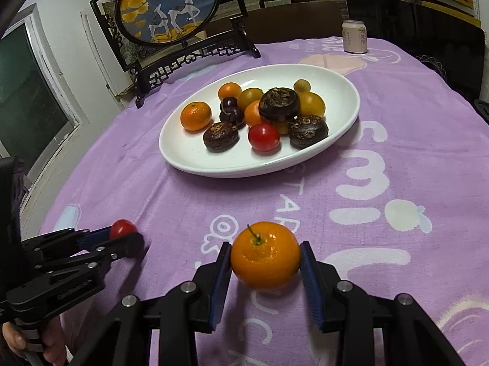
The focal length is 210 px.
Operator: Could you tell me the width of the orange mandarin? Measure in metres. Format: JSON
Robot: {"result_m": 0.037}
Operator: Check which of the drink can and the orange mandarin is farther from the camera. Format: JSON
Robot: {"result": "drink can"}
